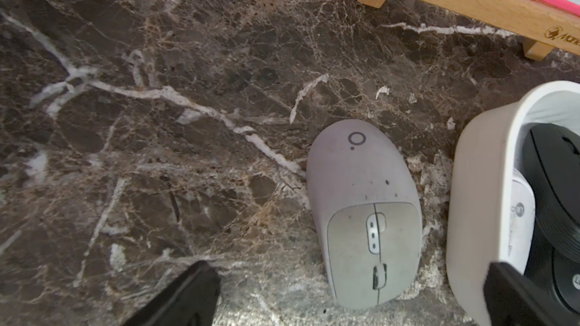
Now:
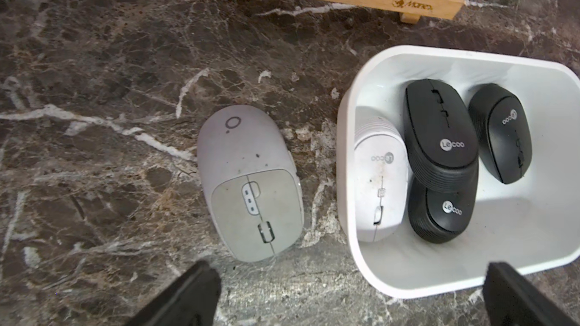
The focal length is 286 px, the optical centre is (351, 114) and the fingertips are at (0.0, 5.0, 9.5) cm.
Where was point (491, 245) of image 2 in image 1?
out of view
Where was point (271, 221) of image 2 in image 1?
[388, 264]
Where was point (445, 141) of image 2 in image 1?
out of view
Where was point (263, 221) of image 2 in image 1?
[380, 262]
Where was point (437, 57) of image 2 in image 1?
out of view
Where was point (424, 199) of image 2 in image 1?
[549, 267]
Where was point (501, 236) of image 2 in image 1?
out of view
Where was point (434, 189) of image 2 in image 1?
[571, 258]
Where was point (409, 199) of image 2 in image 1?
[528, 264]
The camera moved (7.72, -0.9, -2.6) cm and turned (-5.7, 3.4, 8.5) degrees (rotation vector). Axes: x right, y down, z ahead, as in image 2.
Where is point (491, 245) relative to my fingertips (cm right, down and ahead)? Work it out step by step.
Match in image 1: out of view, so can't triangulate
Depth ≈ 27.1 cm
Right of the camera ≈ 13.3 cm
Down from the camera ≈ 11.6 cm
Offset = (right, down, depth) − fingertips = (13.3, 11.6, 27.1) − (0.0, 5.0, 9.5) = (13.3, 6.6, 17.6) cm
Would closing now pinch that exact spot? no
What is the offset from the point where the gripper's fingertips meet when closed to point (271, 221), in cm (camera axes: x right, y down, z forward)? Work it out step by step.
Match in image 1: (388, 264)
Lens distortion: small
With the camera's turn undone = (388, 264) rotated by (5.7, -3.4, -8.5) degrees = (388, 223)
Parallax in x = 388 − 271 = 117 px
Pixels from centre = 388 − 351 = 37 px
Depth = (focal length × move right − pixels from centre × move ahead) ÷ parallax = (286 × 7.72 − 37 × (-2.6)) ÷ 117 = (2207.92 − (-96.2)) ÷ 117 = 2304.12 ÷ 117 = 19.7 cm
Right of the camera ≈ -5.5 cm
Down from the camera ≈ 6.9 cm
Offset = (right, down, depth) − fingertips = (-5.5, 6.9, 19.7) − (0.0, 5.0, 9.5) = (-5.5, 1.9, 10.2) cm
Would closing now pinch that exact spot? no
